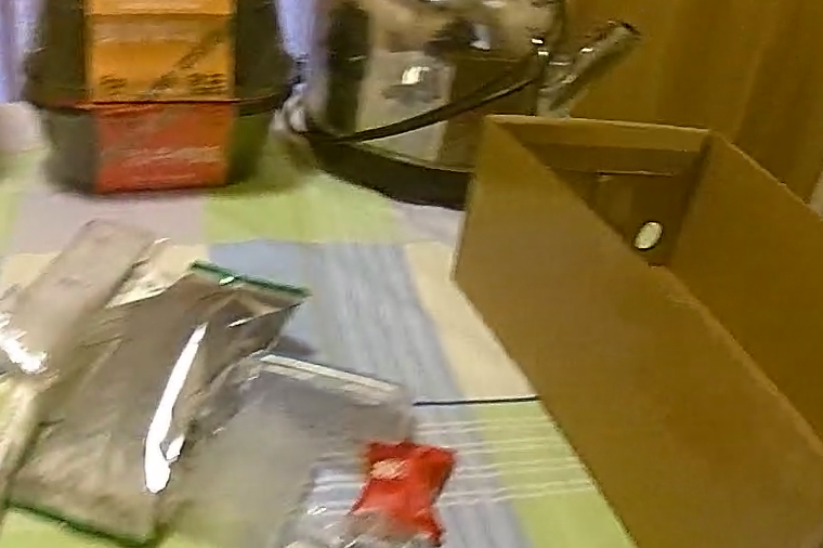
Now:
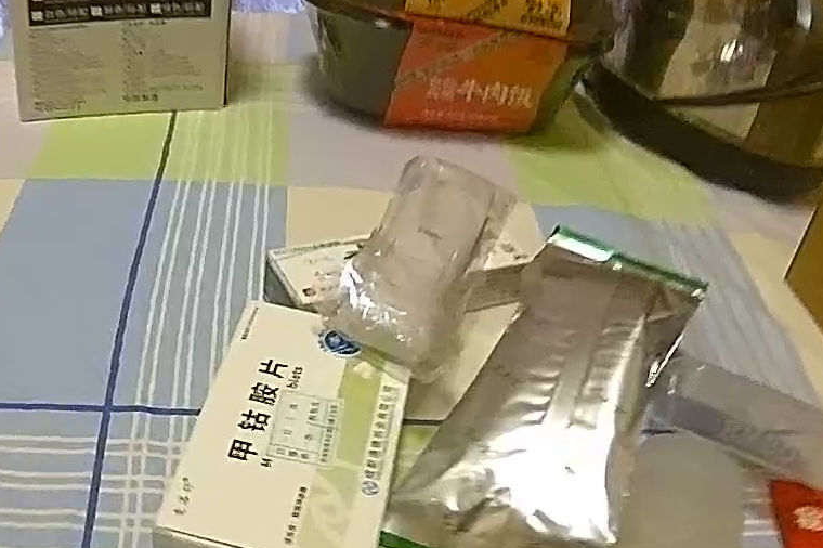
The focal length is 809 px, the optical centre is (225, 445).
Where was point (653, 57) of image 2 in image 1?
[343, 100]
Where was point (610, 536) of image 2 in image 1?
[161, 489]
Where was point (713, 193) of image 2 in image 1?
[403, 212]
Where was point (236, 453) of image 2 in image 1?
out of view
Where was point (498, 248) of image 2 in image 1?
[140, 285]
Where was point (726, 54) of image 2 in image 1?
[403, 87]
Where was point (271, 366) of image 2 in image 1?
out of view
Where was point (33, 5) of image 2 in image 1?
out of view
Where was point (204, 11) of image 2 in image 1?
out of view
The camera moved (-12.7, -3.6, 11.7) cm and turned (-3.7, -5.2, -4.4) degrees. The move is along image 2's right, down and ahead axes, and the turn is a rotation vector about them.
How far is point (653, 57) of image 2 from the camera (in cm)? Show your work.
Same point in image 1: (343, 100)
Lens distortion: too large to triangulate
Depth ≈ 45.5 cm
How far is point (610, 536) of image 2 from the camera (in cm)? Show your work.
Same point in image 1: (161, 489)
Lens distortion: too large to triangulate
Depth ≈ 25.1 cm
